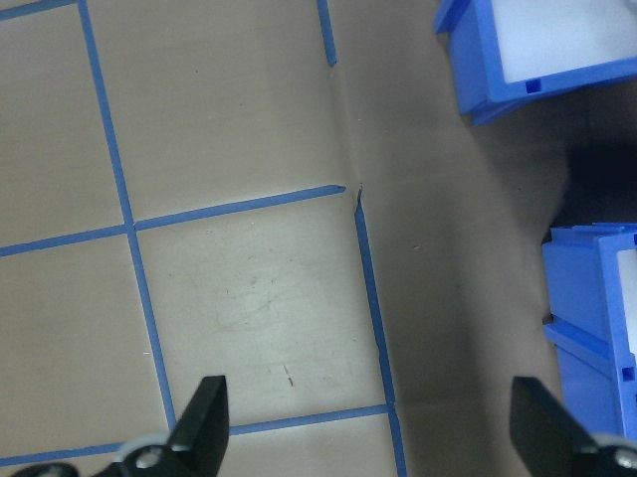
- Give me the range from the camera to pixel (393,63). Answer in meters. Leave out the unit.
= 0.457
- How far away from the viewer does pixel (525,266) sit? Answer in meters. Leave out the unit.
= 0.465
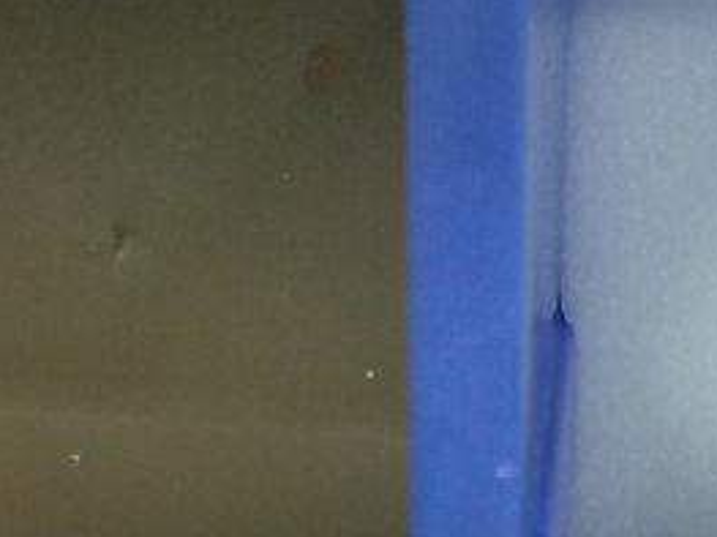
- Give me the range from the camera to pixel (34,464). Answer in meters. Leave out the unit.
= 0.290
- How far away from the viewer does pixel (235,511) sit? Answer in meters. Leave out the unit.
= 0.283
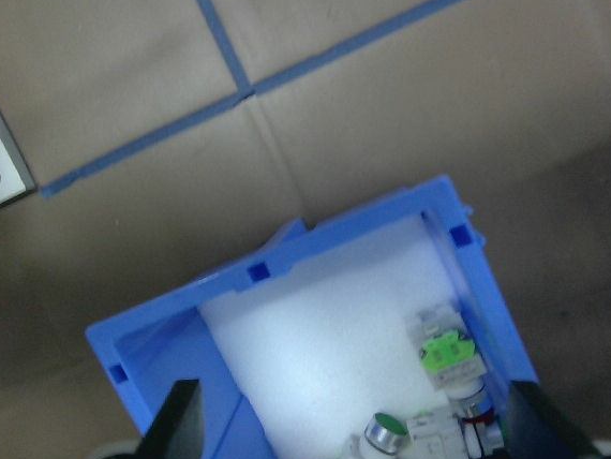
- Give me the range from the camera to pixel (364,255). Answer in meters. Leave out the unit.
= 0.363
- How far away from the viewer does pixel (422,247) sit? Answer in meters. Leave out the unit.
= 0.355
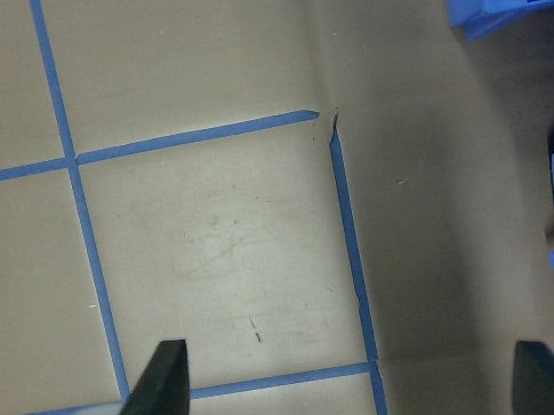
- Give me the range from the camera to pixel (308,7). Answer in meters. Leave out the unit.
= 0.452
- How far away from the viewer does pixel (521,304) sit? Answer in meters. Leave out the unit.
= 0.472
